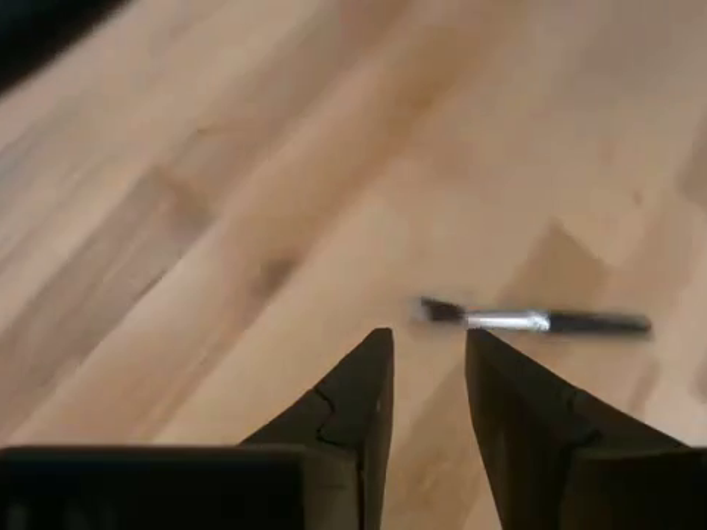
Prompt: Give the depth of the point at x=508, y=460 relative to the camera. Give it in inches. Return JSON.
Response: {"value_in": 3.0}

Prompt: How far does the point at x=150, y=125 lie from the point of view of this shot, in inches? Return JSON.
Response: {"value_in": 9.0}

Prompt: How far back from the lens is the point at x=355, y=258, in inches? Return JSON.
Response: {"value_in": 9.3}

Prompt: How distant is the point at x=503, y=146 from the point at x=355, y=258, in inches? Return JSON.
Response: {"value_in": 4.3}

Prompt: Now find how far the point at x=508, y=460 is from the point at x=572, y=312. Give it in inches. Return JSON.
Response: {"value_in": 7.8}

